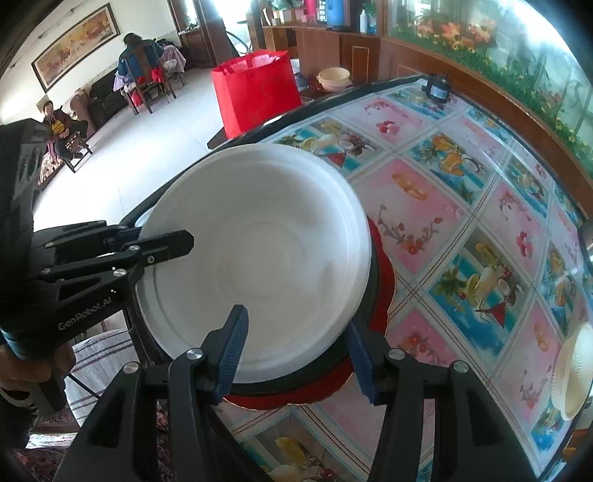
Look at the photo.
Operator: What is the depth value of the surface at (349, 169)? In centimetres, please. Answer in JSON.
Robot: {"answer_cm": 27.8}
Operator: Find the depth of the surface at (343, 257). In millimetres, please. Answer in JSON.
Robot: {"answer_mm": 131}
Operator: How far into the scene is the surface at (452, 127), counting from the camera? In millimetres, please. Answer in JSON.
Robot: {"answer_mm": 316}
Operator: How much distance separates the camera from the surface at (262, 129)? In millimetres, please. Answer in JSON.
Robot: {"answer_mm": 325}
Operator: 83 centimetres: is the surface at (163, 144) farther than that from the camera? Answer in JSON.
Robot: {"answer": true}
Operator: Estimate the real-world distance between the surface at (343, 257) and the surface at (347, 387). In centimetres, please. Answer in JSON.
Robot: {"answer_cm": 12.3}
